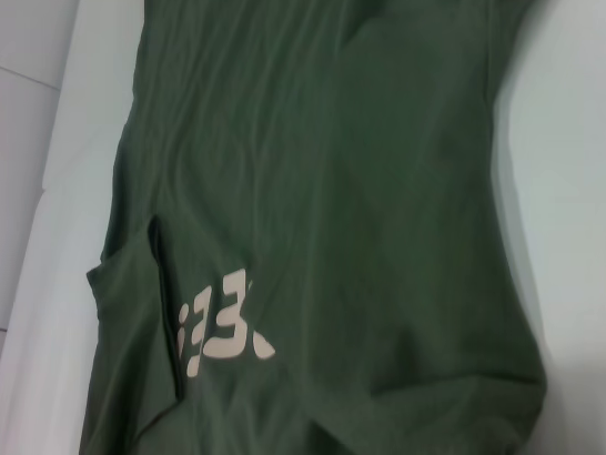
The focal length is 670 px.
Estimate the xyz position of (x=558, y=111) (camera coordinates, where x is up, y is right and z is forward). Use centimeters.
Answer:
(4.3, 9.4, 24.8)

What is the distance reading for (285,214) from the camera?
1.250 feet

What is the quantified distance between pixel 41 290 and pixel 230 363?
51.9cm

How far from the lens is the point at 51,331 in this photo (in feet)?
2.43

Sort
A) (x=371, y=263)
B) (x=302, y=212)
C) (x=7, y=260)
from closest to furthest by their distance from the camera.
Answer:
(x=371, y=263), (x=302, y=212), (x=7, y=260)

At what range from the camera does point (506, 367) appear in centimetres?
23.1

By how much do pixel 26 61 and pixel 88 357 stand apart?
24.82 inches

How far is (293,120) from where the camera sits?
406 mm

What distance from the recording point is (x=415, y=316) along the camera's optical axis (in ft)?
0.88

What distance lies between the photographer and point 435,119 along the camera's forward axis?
29.4 cm

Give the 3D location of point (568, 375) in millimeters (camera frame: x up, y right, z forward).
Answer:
(-48, 85, 218)

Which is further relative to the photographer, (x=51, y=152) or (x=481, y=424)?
(x=51, y=152)

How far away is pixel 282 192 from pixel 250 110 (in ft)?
0.31

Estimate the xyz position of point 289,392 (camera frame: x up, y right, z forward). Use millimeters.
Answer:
(-80, -7, 329)

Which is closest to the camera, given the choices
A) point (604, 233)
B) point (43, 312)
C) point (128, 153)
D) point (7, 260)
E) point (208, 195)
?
point (604, 233)

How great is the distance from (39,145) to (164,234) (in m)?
0.60

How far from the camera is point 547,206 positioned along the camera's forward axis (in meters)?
0.24

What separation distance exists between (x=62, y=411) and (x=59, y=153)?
440mm

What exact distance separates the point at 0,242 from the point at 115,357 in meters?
0.54

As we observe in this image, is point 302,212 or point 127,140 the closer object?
point 302,212

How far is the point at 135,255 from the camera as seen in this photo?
0.56 m

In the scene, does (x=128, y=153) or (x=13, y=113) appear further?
(x=13, y=113)

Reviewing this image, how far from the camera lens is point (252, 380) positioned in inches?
14.29
